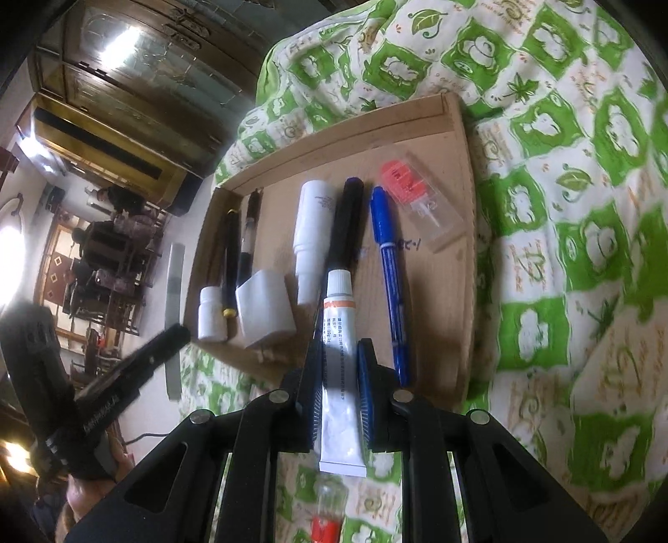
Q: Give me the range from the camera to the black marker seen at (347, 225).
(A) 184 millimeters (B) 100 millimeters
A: A
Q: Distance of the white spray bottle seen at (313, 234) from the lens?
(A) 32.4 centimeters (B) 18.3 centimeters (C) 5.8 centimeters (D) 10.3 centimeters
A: B
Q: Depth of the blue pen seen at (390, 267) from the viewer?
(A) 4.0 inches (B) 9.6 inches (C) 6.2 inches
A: C
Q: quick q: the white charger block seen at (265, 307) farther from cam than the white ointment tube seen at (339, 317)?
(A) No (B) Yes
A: B
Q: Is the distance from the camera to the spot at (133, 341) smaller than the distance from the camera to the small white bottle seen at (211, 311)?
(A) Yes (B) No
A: B
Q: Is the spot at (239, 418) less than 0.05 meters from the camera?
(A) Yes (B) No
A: B
